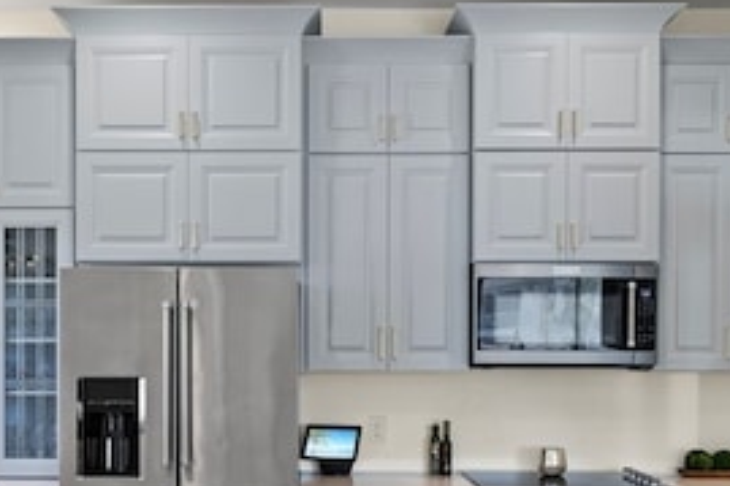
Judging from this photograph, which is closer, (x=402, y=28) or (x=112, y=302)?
(x=112, y=302)

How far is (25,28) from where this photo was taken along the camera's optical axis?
186 inches

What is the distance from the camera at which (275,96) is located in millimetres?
4253

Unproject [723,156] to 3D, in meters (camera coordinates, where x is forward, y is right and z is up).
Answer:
(4.49, 1.43, 0.34)

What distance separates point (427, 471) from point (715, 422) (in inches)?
49.7

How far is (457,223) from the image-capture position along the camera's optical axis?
4403 millimetres

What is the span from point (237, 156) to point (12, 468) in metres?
1.57

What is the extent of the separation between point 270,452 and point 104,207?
1175 millimetres

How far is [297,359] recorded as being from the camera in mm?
3983

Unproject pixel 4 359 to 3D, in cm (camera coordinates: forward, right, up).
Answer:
(429, -149, -48)

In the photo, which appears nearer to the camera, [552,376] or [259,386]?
[259,386]

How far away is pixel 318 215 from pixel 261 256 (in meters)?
0.31

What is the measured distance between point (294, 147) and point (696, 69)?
165cm

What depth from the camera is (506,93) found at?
4.39 metres

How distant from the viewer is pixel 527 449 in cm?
462

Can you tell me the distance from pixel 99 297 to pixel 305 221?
0.90 meters

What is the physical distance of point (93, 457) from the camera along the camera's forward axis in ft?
12.7

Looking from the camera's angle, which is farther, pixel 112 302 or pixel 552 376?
pixel 552 376

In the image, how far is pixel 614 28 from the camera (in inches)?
174

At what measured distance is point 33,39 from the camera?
4366 millimetres

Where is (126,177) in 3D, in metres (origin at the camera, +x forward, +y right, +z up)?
(4.21, -0.95, 0.25)
